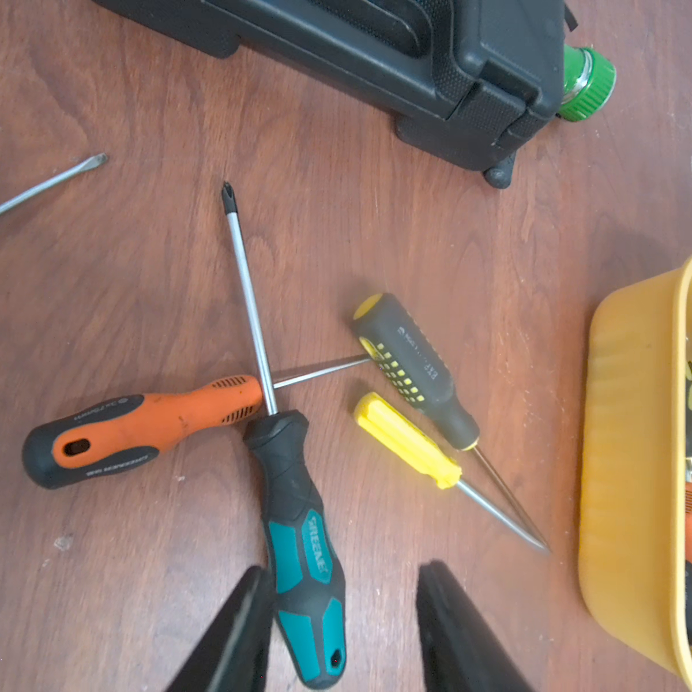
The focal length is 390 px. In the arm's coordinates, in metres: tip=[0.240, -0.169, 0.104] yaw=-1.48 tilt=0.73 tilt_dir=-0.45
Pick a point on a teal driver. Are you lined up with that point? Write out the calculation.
Teal driver: at (305, 557)
Where the gripper would land if it went straight down: (277, 513)
Error right in the picture ≈ 0.011 m
Error up in the picture ≈ -0.016 m
Picture right, in the arm's axes = (cos(yaw), sin(yaw)) = (cos(-1.48), sin(-1.48)) = (0.091, -0.996)
Picture up, in the arm's axes = (-sin(yaw), cos(yaw)) = (0.996, 0.091)
Move = error right * picture right + error up * picture up = 0.011 * (0.091, -0.996) + (-0.016) * (0.996, 0.091) = (-0.015, -0.012) m
Goal = tip + move = (0.240, -0.169) + (-0.015, -0.012) = (0.225, -0.181) m
Length of the move = sqrt((-0.015)^2 + (-0.012)^2) = 0.019 m
Lined up (within 0.02 m)? 0.019 < 0.02, so yes
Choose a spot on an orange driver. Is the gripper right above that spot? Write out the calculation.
Orange driver: at (139, 425)
Where the gripper would land if it went straight down: (277, 513)
Error right in the picture ≈ -0.052 m
Error up in the picture ≈ 0.033 m
Picture right, in the arm's axes = (cos(yaw), sin(yaw)) = (cos(-1.48), sin(-1.48)) = (0.091, -0.996)
Picture up, in the arm's axes = (-sin(yaw), cos(yaw)) = (0.996, 0.091)
Move = error right * picture right + error up * picture up = -0.052 * (0.091, -0.996) + 0.033 * (0.996, 0.091) = (0.028, 0.055) m
Goal = tip + move = (0.240, -0.169) + (0.028, 0.055) = (0.268, -0.114) m
Length of the move = sqrt(0.028^2 + 0.055^2) = 0.062 m
Lined up (within 0.02 m)? 0.062 >= 0.02, so no
